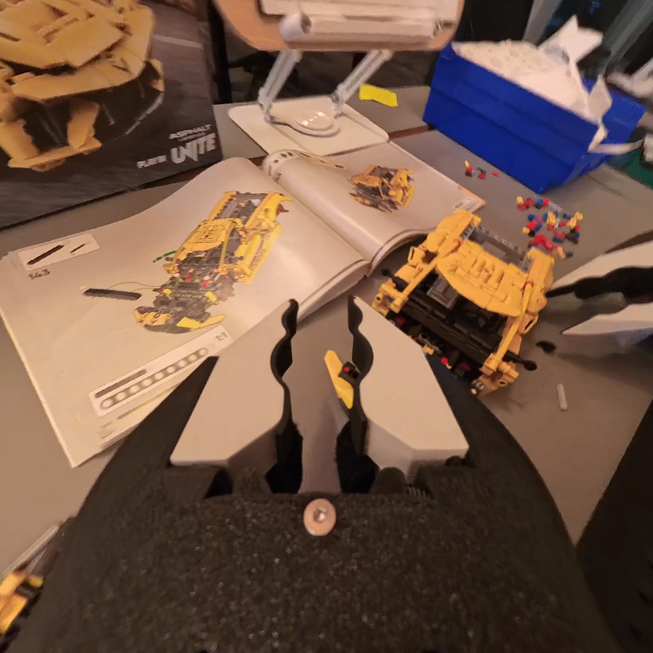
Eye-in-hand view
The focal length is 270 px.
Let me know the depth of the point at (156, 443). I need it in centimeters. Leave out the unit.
6.6

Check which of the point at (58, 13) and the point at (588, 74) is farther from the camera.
point at (588, 74)

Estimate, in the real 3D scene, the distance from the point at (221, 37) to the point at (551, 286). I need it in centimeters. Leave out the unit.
201.3

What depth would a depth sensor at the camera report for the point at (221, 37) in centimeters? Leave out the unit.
142.3

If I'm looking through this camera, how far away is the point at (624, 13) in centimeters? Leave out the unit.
378.3

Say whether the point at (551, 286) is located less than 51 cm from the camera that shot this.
Yes.

